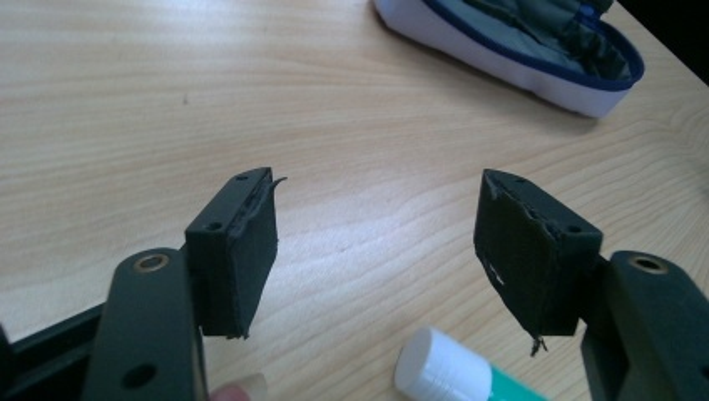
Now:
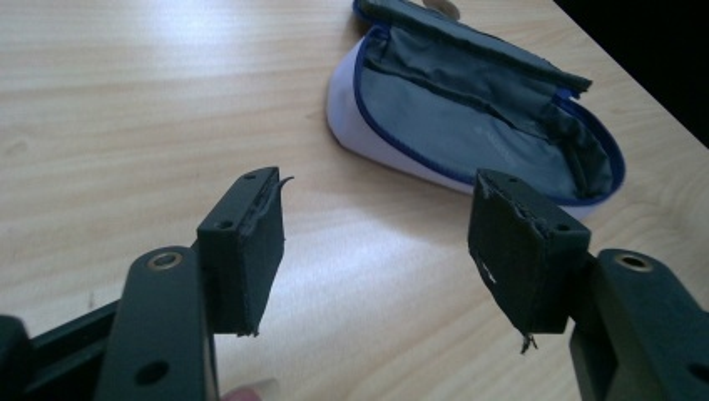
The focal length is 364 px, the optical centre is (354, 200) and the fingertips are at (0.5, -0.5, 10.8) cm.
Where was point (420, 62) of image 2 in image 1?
out of view
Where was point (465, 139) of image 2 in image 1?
[495, 42]
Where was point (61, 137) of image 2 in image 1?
out of view
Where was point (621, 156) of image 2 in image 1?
[640, 59]
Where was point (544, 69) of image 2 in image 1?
out of view
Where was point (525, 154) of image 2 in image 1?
[548, 61]
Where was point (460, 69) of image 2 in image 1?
out of view
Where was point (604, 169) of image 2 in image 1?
[623, 72]
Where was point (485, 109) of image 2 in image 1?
[512, 23]
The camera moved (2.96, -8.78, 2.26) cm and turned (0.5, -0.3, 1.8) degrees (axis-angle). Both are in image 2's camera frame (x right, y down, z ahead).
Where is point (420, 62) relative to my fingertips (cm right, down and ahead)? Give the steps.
Match in image 1: out of view, so can't triangulate
Estimated depth ≈ 30.0 cm
Right of the camera = (x - centre x) · depth / focal length = (420 - 354) · 30.0 / 364 = 5.4 cm
Down from the camera = (y - centre y) · depth / focal length = (62 - 200) · 30.0 / 364 = -11.4 cm
Offset = (right, down, depth) - fingertips = (5.4, -11.4, 30.0) - (0.5, -0.5, 10.8) = (4.9, -10.9, 19.2) cm
Between the fingers? no
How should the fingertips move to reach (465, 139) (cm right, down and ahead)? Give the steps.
Match in image 1: (495, 42)
Lens distortion: small
With the camera's turn undone = (495, 42) rotated by (-0.5, 0.3, -1.8) degrees = (492, 41)
Shift in y = 41 - 139 = -98 px
Pixels from centre = 41 - 200 = -159 px
Depth = (focal length · move down - pixels from centre · move ahead) / shift = (364 · (-8.78) - (-159) · 2.26) / (-98) = (-3195.92 - (-359.34)) / (-98) = -2836.58 / (-98) = 28.9 cm
Right of the camera = (x - centre x) · depth / focal length = (465 - 354) · 28.9 / 364 = 8.8 cm
Down from the camera = (y - centre y) · depth / focal length = (139 - 200) · 28.9 / 364 = -4.8 cm
Offset = (right, down, depth) - fingertips = (8.8, -4.8, 28.9) - (0.5, -0.5, 10.8) = (8.3, -4.3, 18.1) cm
Between the fingers? no
